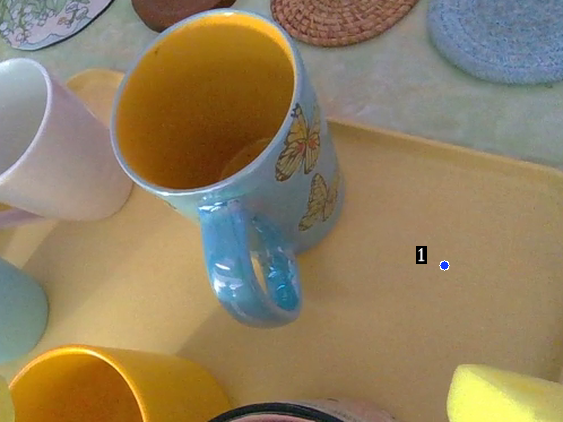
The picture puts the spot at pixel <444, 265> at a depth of 22.5 centimetres.
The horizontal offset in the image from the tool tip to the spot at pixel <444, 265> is 11.3 centimetres right.
